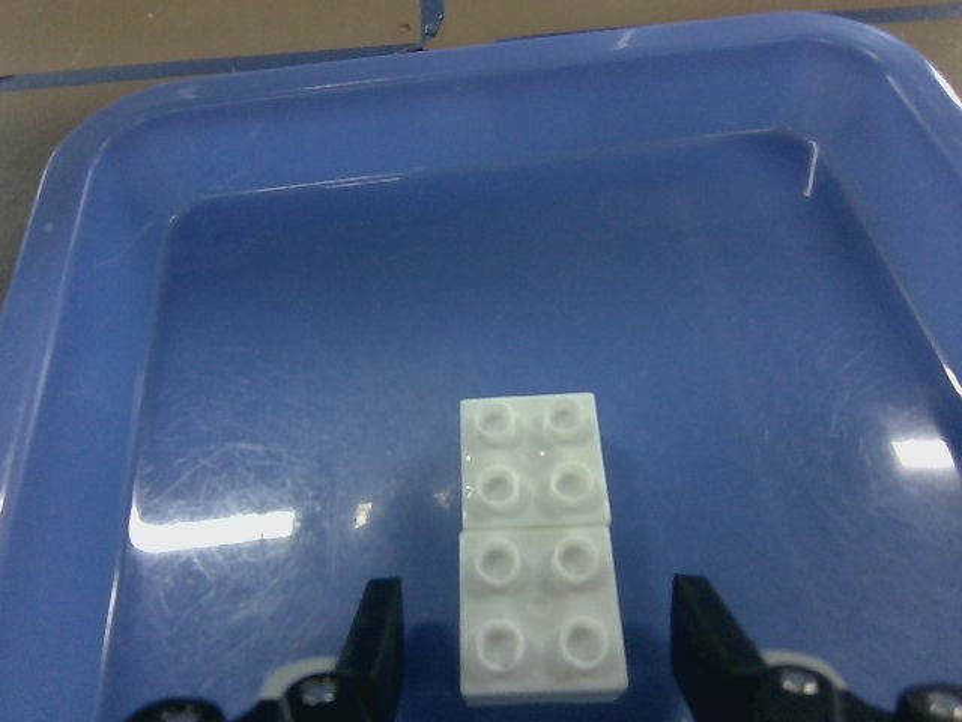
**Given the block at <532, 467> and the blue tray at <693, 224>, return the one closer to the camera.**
Looks like the block.

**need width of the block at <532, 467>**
About 31 millimetres across.

